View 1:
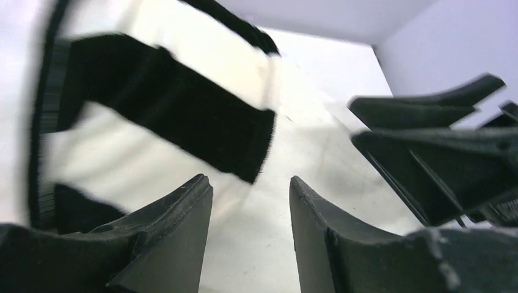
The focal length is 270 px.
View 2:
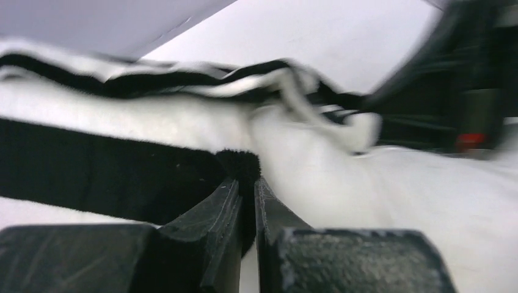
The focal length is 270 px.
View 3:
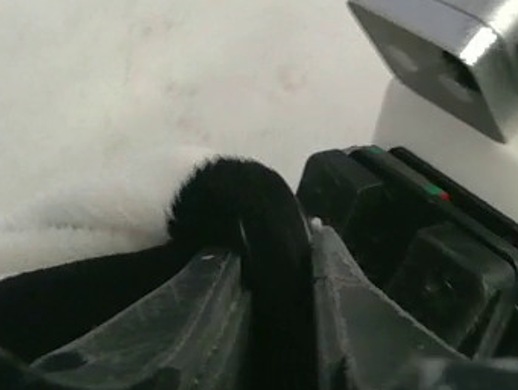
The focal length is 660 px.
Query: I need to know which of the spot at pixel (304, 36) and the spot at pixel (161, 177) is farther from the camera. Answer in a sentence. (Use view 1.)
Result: The spot at pixel (304, 36) is further away.
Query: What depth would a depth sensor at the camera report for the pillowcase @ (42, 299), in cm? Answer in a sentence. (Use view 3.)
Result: That's 14.0 cm.
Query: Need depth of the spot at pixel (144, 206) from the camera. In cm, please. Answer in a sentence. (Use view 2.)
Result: That's 21.5 cm.
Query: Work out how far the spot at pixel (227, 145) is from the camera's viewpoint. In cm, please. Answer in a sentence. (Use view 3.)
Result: The spot at pixel (227, 145) sits about 52.9 cm away.
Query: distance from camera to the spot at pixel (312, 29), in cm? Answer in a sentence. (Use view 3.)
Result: The camera is 60.5 cm from the spot at pixel (312, 29).
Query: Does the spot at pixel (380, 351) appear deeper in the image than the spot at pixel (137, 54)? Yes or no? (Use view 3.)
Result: no
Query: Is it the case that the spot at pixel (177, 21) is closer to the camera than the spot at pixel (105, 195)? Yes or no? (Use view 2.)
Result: no
